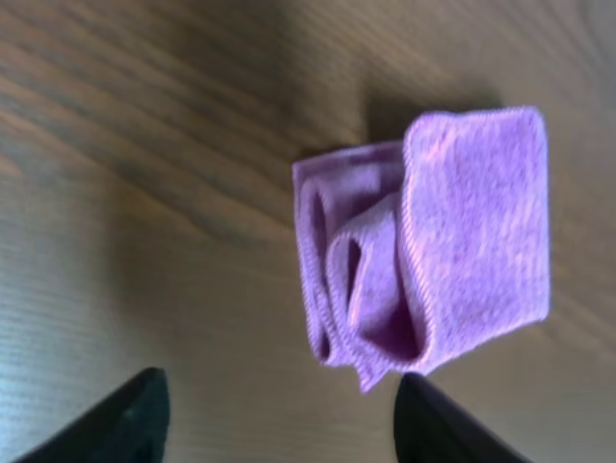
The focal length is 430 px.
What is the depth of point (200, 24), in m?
0.189
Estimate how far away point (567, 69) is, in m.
0.304
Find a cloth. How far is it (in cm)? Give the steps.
Location: (423, 207)
Edges: (414, 123), (441, 364)
Size in pixels = sqrt((441 - 414)^2 + (364 - 123)^2) = 243 px
Physical size: about 11.0 cm
Distance = focal length * physical size / size in pixels = 430 * 11.0 / 243 = 19.5 cm
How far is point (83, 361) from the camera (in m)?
0.174
